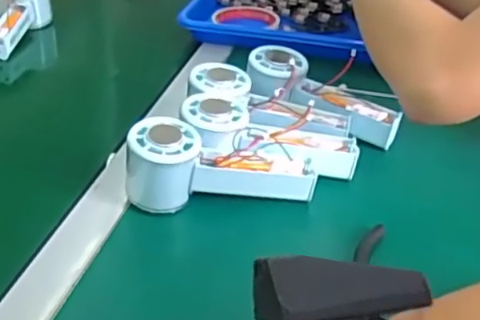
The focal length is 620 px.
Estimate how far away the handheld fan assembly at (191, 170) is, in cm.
50.4
